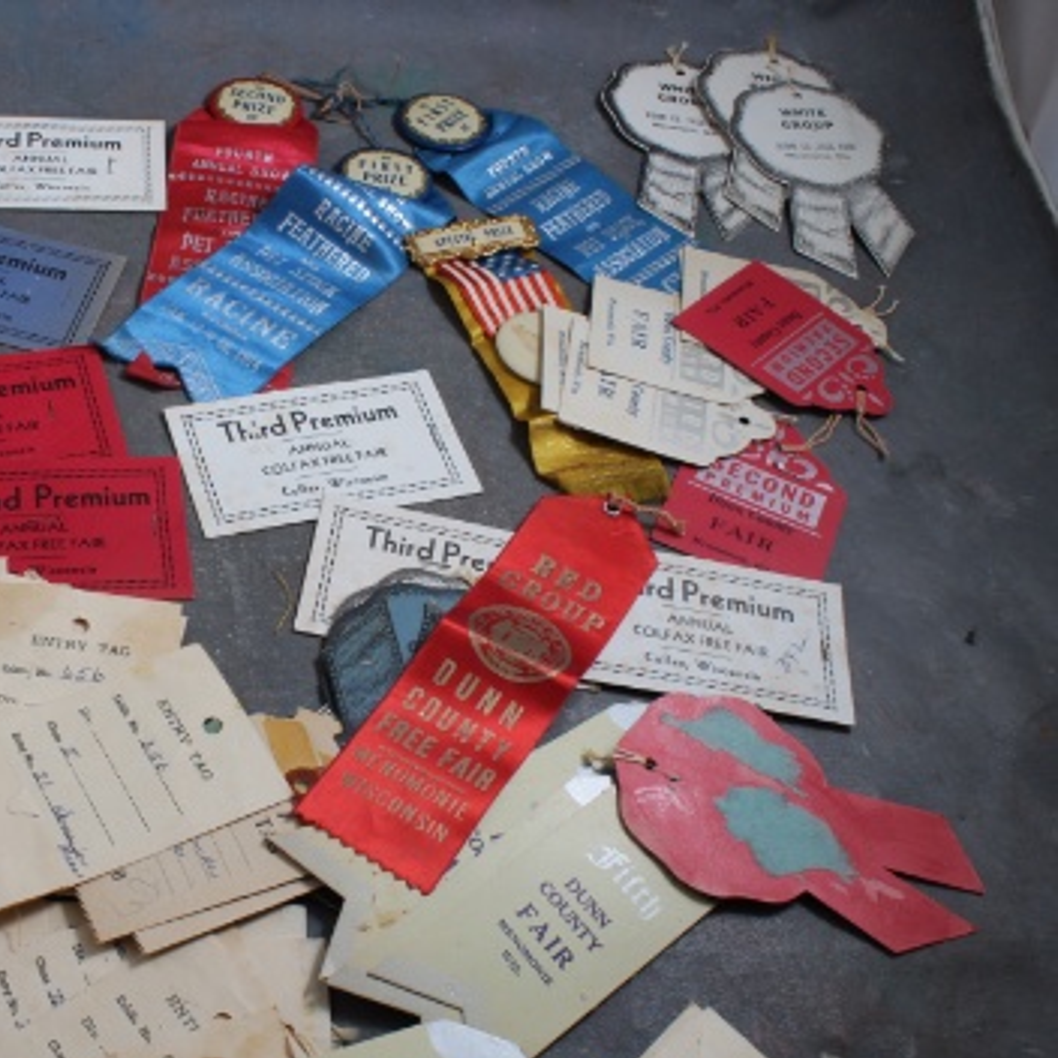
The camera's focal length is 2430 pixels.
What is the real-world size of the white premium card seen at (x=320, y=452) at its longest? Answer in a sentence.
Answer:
I'd put the white premium card seen at (x=320, y=452) at 0.095 metres.
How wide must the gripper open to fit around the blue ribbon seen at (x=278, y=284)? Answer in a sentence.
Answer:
I'd say 0.046 metres.
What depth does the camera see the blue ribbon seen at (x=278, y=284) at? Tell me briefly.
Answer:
Depth: 0.888 metres.
